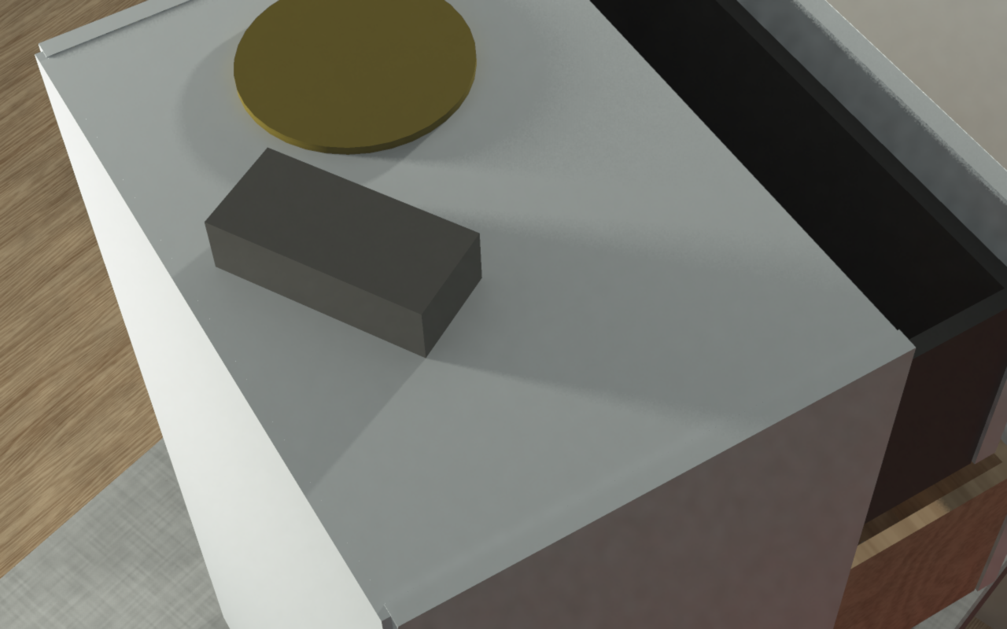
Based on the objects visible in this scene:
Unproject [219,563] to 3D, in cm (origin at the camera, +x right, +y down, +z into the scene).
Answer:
(-16.0, 14.1, 94.7)

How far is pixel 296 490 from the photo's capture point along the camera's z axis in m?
0.569

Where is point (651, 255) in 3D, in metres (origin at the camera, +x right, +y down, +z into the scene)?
(0.055, -0.022, 0.619)

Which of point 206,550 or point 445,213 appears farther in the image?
point 206,550

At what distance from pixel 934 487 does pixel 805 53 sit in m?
0.266

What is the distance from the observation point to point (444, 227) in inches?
23.47

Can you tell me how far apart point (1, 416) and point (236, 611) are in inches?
48.16

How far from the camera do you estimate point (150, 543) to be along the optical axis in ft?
3.694

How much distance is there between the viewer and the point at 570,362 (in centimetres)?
59.1

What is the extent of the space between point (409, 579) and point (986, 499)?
0.371 meters

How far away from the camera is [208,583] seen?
110.7 cm

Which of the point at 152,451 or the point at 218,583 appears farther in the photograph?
the point at 152,451

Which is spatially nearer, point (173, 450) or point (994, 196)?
point (994, 196)

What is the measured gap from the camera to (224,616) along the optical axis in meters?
1.080

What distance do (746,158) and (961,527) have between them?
208mm

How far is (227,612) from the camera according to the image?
41.13 inches

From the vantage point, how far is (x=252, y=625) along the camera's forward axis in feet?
3.057
